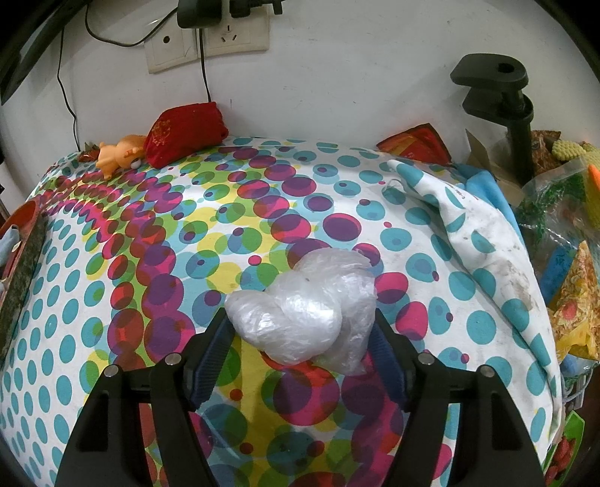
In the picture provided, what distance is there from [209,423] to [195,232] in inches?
5.30

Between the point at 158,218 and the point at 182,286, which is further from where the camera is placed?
the point at 158,218

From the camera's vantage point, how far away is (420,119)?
20.6cm

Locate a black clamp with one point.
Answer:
(494,105)

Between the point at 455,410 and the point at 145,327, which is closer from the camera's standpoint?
the point at 455,410

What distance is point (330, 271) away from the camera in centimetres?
10.1

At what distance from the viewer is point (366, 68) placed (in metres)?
0.18

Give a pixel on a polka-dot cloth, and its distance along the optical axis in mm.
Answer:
[157,262], 149 mm

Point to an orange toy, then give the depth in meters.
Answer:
(118,153), 0.210 meters

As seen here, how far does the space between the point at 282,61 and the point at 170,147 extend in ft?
0.52

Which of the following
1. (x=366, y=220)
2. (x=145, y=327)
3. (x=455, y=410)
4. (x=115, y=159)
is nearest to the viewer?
(x=455, y=410)

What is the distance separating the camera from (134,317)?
0.12 meters

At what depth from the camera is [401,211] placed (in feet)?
0.59

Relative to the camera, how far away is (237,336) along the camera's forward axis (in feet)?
0.39

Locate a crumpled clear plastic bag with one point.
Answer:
(303, 314)

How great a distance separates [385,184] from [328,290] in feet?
0.50

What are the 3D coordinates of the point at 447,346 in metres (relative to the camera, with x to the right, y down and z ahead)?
(0.089, 0.056, 0.110)

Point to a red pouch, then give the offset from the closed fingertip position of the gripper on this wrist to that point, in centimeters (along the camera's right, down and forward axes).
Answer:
(186, 133), offset (-13.0, -17.5, 8.6)

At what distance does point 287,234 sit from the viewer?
0.540 ft

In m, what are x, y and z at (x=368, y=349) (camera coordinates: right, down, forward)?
(0.033, 0.046, 0.101)

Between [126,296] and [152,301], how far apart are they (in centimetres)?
2.7

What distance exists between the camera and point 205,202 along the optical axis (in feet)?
0.62
